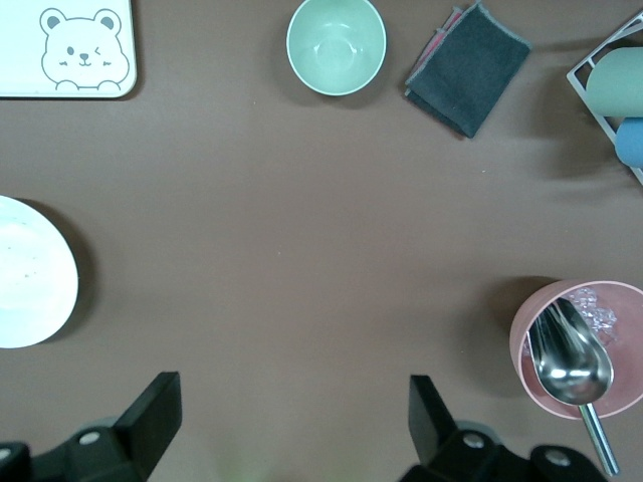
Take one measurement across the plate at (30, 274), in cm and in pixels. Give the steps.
Real size: about 19.0 cm
Opposite edges: (39, 213), (39, 342)
Apparent size = 342 - 213 = 129 px
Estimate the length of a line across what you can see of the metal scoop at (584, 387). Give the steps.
Real size: about 8.1 cm
Opposite edges: (563, 403), (613, 367)
Apparent size = sqrt((613 - 563)^2 + (403 - 367)^2) = 62 px
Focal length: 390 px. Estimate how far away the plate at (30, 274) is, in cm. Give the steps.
Distance from the camera = focal length * real size / apparent size = 390 * 19.0 / 129 = 57.4 cm
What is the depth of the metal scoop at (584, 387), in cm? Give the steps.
Distance from the camera = focal length * real size / apparent size = 390 * 8.1 / 62 = 51.0 cm
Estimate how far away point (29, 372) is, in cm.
60.7
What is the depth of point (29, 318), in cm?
57.2
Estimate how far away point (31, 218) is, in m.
0.535
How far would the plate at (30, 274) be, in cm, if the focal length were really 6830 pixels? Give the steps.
Distance from the camera = focal length * real size / apparent size = 6830 * 19.0 / 129 = 1006.0 cm
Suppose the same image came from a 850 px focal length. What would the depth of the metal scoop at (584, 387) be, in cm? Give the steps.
Distance from the camera = focal length * real size / apparent size = 850 * 8.1 / 62 = 111.0 cm
